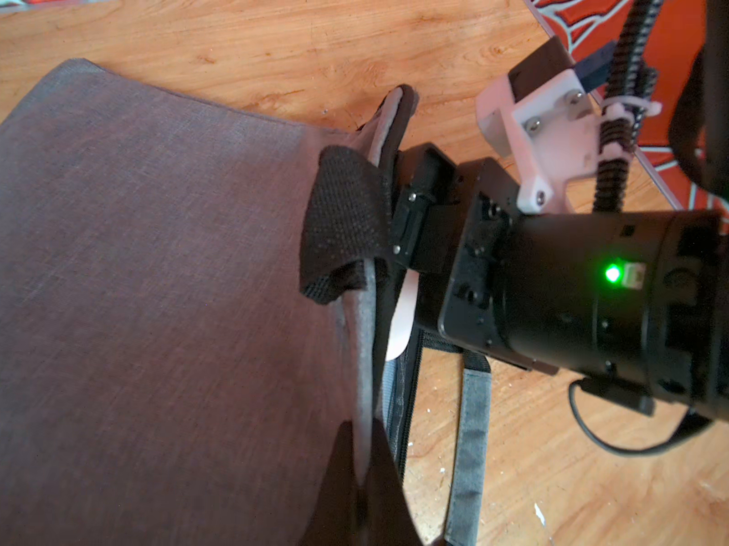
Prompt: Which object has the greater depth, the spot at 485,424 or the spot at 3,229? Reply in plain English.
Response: The spot at 485,424 is more distant.

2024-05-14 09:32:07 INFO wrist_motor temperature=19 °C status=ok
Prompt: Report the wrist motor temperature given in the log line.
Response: The wrist motor temperature is 19 °C.

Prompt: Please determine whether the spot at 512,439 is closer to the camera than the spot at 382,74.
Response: Yes

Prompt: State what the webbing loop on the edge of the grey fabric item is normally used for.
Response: It is normally used for holding or hanging the item.

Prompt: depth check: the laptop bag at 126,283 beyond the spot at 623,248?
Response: Yes

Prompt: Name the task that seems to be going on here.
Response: Handling a grey fabric bag

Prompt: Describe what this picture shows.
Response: A black robot arm with a lit green light is beside a large grey fabric item with a black webbing loop, above a wood-patterned surface.

